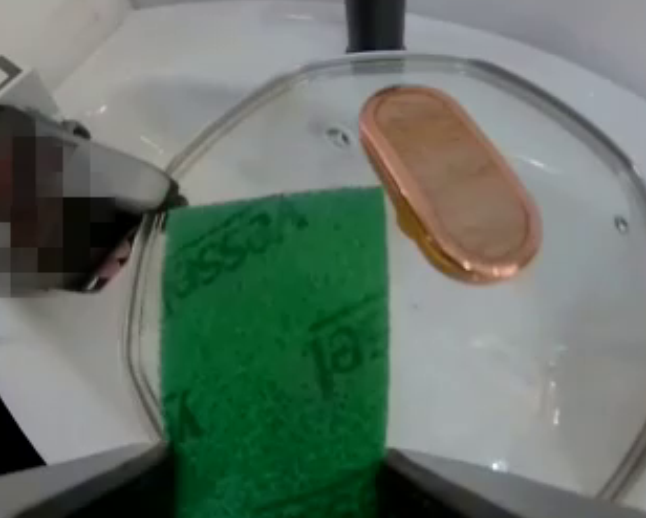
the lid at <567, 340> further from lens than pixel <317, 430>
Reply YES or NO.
YES

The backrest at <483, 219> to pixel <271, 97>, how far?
not in view

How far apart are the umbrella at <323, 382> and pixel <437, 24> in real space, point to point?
no umbrella in view

